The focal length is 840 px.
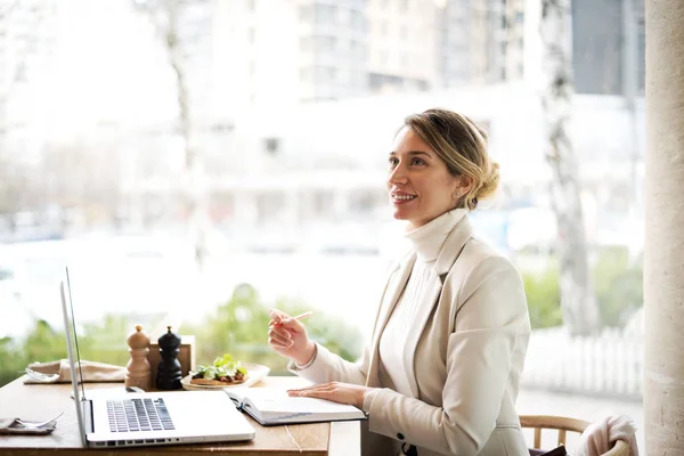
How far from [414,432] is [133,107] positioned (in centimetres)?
348

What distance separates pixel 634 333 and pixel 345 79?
2235 mm

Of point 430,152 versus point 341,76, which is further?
point 341,76

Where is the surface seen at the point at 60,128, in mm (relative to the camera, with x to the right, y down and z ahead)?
(-1640, -582, 4906)

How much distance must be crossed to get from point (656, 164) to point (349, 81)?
275 cm

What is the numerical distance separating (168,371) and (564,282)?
3101mm

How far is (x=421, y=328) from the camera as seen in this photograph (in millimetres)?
2209

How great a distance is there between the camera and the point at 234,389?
240 cm

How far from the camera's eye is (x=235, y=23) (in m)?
5.08

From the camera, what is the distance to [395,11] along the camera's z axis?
4969 millimetres

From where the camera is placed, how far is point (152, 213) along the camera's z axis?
16.1 feet

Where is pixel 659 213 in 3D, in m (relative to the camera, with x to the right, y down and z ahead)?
(0.94, -0.04, 2.49)

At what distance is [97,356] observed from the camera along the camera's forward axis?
14.1 feet

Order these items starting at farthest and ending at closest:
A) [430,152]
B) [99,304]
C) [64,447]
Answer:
1. [99,304]
2. [430,152]
3. [64,447]

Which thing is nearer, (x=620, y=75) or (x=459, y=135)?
(x=459, y=135)

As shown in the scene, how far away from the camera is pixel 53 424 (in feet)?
6.64

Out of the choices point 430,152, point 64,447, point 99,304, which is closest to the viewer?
point 64,447

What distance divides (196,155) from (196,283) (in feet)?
2.50

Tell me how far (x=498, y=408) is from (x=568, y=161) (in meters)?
3.17

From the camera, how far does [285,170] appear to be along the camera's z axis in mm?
4898

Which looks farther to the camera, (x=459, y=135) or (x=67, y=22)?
(x=67, y=22)

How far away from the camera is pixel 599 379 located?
4.81 meters

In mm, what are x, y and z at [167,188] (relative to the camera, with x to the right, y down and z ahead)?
(-1028, -231, 4938)
